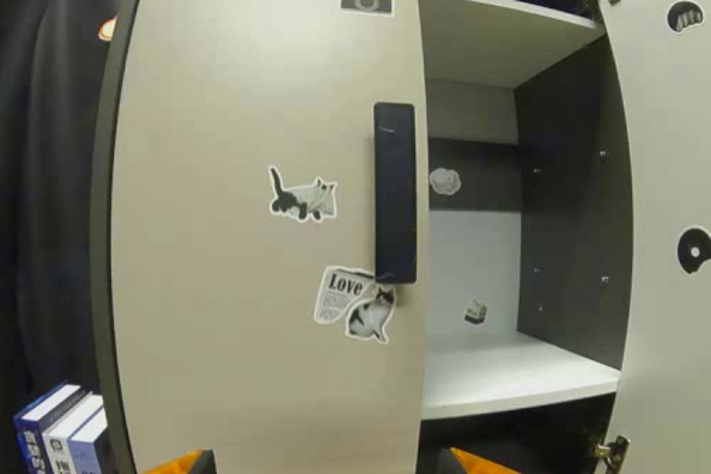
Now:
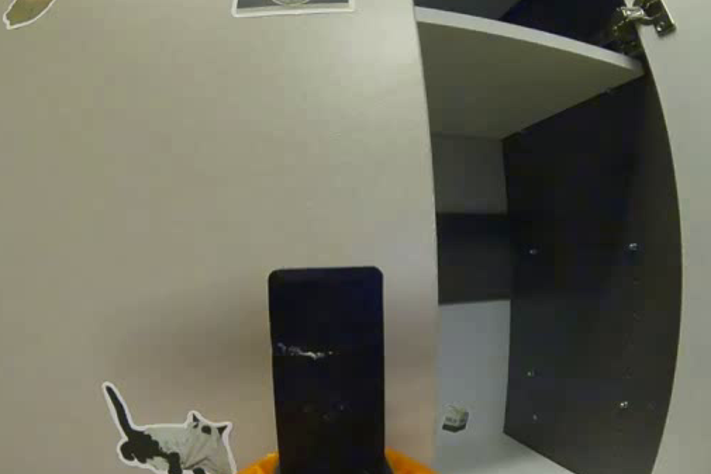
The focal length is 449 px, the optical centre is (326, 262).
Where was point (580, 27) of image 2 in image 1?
[566, 1]
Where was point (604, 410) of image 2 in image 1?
[591, 296]
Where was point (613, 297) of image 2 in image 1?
[591, 198]
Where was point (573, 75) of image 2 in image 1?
[559, 36]
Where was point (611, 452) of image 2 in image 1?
[597, 331]
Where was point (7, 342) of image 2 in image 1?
[193, 158]
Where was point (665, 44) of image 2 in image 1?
[614, 10]
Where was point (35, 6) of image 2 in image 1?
out of view
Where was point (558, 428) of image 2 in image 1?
[558, 314]
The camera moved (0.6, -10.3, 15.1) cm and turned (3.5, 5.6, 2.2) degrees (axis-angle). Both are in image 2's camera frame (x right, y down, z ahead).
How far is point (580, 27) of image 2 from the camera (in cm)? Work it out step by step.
Same point in image 1: (566, 1)
Lens distortion: too large to triangulate
Estimated depth ~ 31.9 cm
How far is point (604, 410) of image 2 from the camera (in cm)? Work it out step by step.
Same point in image 1: (591, 296)
Lens distortion: too large to triangulate
Estimated depth ~ 34.5 cm
